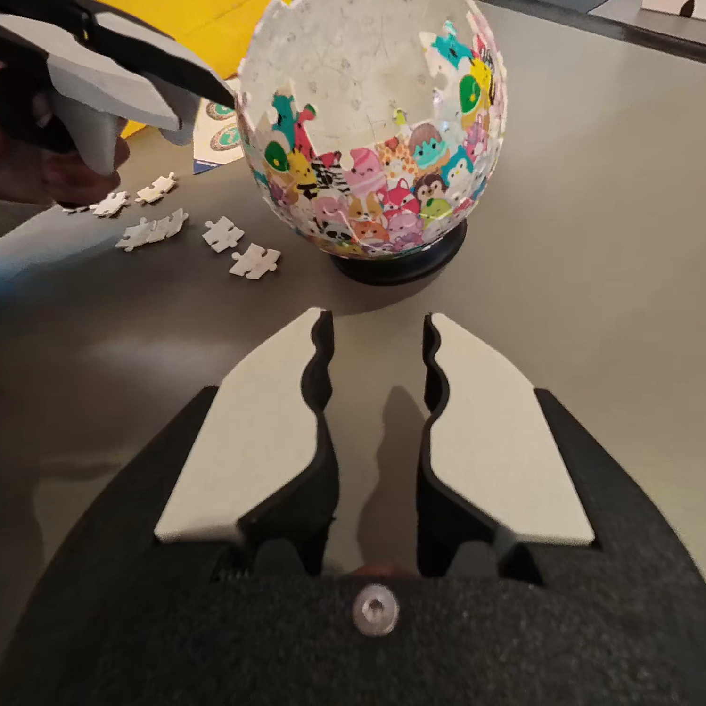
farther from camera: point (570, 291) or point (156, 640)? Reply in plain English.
Probably point (570, 291).

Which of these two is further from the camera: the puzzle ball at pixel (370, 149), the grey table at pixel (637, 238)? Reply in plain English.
The grey table is the farther one.

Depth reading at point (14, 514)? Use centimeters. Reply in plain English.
Roughly 21.9 centimetres from the viewpoint.

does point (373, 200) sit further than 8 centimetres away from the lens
yes

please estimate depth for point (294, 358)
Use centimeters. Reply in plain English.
Maybe 10.2 centimetres.

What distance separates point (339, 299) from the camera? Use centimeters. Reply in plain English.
The camera is 23.4 centimetres from point (339, 299).

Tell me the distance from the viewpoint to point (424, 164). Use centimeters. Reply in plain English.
14.6 centimetres.

